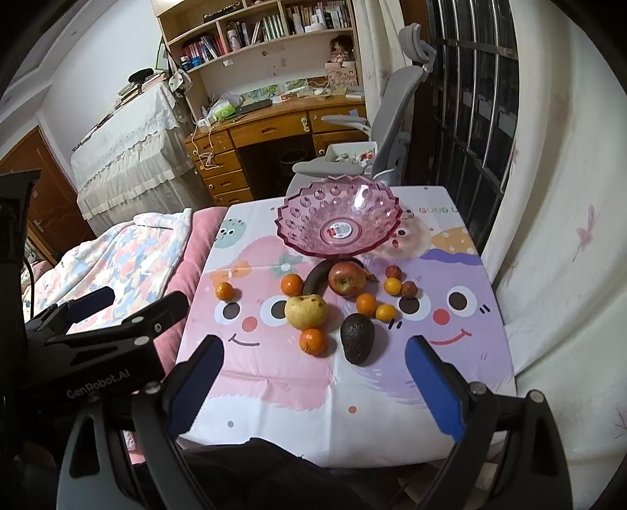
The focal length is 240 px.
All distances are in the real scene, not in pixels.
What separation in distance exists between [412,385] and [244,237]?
521 mm

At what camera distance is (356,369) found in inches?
14.58

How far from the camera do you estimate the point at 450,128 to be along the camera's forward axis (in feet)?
2.324

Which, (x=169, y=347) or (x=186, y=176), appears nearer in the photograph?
(x=169, y=347)

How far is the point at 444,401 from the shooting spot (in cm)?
7.7

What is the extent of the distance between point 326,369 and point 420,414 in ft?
0.582

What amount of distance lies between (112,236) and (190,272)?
78.7 centimetres

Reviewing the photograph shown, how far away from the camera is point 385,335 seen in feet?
1.299

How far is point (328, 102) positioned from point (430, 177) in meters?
0.692

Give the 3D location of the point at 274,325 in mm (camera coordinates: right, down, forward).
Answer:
(-78, 106, 448)

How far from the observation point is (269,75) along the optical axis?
1.322 meters

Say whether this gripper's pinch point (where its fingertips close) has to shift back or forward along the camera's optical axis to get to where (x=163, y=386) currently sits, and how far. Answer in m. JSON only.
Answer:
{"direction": "back", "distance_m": 0.057}

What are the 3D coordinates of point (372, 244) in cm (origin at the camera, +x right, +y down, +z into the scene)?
(11.0, -4.9, 45.1)

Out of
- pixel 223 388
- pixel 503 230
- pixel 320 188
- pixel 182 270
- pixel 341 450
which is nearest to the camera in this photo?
pixel 341 450

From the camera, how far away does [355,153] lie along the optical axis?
109.3cm

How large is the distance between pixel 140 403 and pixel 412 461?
37.9 cm

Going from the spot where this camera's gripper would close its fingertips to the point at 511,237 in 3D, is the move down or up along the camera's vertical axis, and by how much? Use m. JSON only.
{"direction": "up", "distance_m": 0.094}

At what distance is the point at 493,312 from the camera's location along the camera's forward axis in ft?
1.205

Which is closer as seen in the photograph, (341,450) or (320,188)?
(341,450)

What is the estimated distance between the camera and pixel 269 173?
180.2cm

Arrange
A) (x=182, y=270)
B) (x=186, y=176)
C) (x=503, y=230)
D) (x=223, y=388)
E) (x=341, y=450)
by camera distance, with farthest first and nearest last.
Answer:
(x=186, y=176)
(x=182, y=270)
(x=223, y=388)
(x=503, y=230)
(x=341, y=450)

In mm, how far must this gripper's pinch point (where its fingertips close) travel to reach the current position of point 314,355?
291

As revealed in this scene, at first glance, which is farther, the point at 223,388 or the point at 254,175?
the point at 254,175

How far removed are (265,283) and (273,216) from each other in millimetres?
222

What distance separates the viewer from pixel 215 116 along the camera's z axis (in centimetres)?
126.2

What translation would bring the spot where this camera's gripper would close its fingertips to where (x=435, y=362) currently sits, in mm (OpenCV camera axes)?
(54, 5, -36)

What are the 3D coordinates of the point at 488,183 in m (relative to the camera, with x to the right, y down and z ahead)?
(0.513, -0.257, 0.537)
